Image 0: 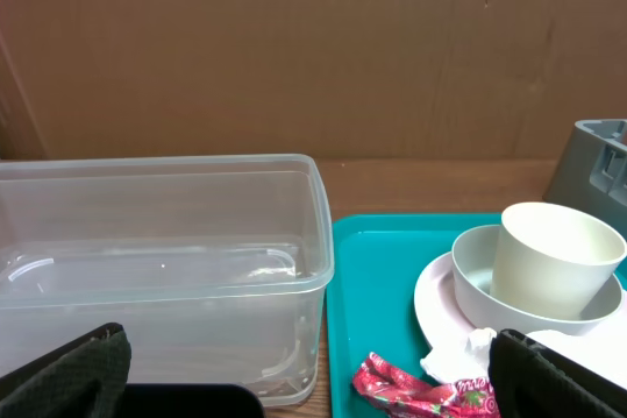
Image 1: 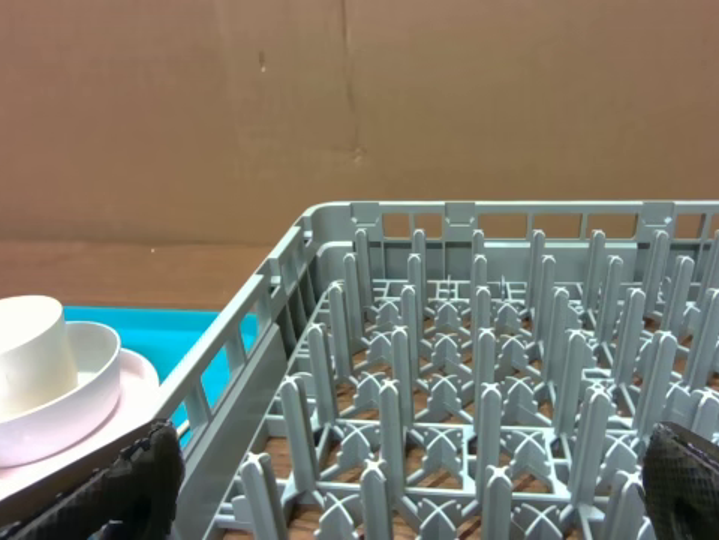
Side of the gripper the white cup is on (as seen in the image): left
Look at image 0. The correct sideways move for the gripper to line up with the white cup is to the right.
